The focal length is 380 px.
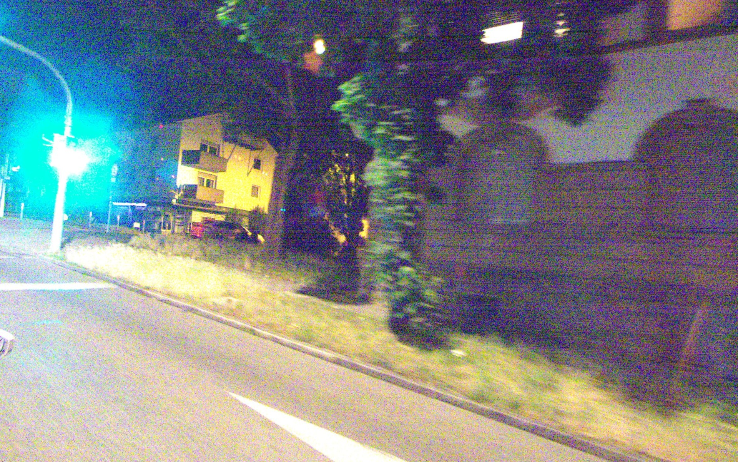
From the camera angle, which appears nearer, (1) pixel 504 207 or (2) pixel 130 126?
(1) pixel 504 207

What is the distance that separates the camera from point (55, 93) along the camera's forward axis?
2477cm

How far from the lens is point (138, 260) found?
8.71 m

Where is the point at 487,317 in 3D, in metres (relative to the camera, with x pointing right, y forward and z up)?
(2.28, 7.39, -1.42)

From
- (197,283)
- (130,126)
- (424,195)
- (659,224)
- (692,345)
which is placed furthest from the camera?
(130,126)

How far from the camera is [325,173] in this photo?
2210 centimetres

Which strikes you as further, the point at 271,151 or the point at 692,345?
the point at 271,151

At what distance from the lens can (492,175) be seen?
25.3ft

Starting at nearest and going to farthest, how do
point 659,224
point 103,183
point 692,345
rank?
point 692,345, point 659,224, point 103,183

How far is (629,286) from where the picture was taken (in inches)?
246

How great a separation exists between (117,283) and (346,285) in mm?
5212

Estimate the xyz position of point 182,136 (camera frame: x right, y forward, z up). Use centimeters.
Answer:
(-1534, 3094, 818)

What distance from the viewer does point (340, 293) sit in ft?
30.9

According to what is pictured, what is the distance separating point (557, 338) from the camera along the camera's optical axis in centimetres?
676

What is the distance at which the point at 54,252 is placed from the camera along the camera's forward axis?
10.2 m

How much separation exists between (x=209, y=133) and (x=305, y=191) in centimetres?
1458

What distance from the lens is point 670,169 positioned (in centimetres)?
624

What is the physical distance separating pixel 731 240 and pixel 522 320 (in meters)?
3.24

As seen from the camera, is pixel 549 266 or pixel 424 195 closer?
pixel 424 195

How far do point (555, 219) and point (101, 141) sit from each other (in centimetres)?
4398

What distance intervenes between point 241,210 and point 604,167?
2999 centimetres

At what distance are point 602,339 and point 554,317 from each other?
0.78 meters

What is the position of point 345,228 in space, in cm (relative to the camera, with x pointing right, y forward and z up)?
(-158, 2390, 78)
